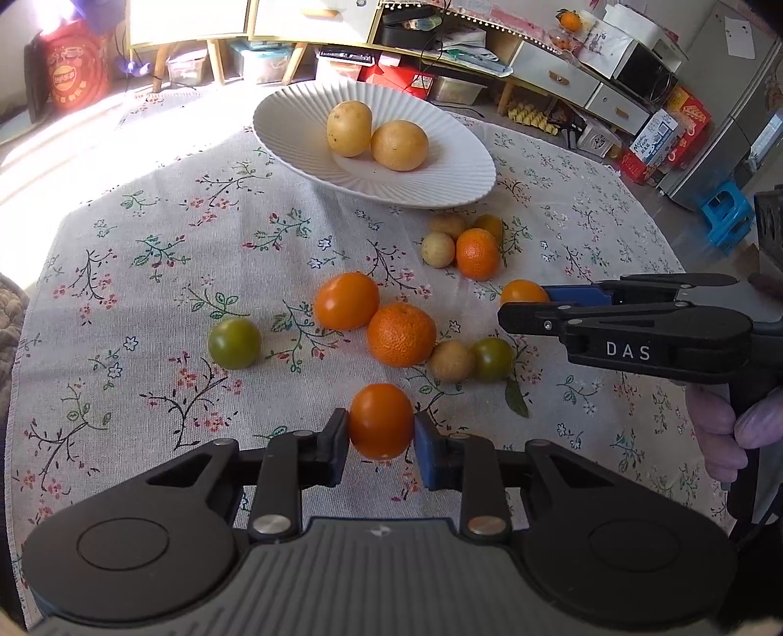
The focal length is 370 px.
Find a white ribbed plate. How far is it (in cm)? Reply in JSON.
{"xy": [289, 122], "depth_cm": 26.0}
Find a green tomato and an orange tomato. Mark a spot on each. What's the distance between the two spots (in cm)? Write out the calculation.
Green tomato: at (235, 338), depth ≈ 16.5 cm
Orange tomato: at (349, 299), depth ≈ 19.1 cm
Gap across the image ≈ 5.7 cm
Depth gap = 19.1 − 16.5 = 2.6 cm
Distance = √(gap across the image² + depth gap²) = √(5.7² + 2.6²) = 6.3 cm
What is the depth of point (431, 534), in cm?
5.8
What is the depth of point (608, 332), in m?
0.124
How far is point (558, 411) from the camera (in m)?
0.218
